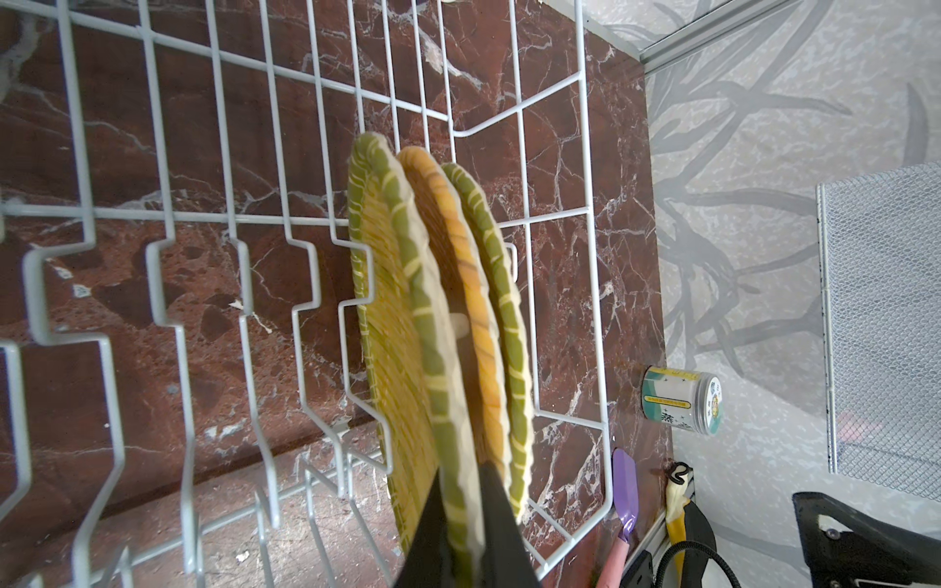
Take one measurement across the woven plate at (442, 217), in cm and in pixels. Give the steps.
Actual size ≈ 10.1 cm
Edge pixels: (423, 149), (509, 469)
Apparent size = sqrt((509 - 423)^2 + (469 - 149)^2) = 331 px
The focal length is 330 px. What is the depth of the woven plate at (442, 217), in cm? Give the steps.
Depth = focal length * actual size / apparent size = 330 * 10.1 / 331 = 10.1 cm
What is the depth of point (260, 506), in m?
0.200
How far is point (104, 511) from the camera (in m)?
0.160
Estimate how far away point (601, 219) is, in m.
0.458
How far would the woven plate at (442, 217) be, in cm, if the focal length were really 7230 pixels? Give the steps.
Depth = focal length * actual size / apparent size = 7230 * 10.1 / 331 = 220.6 cm
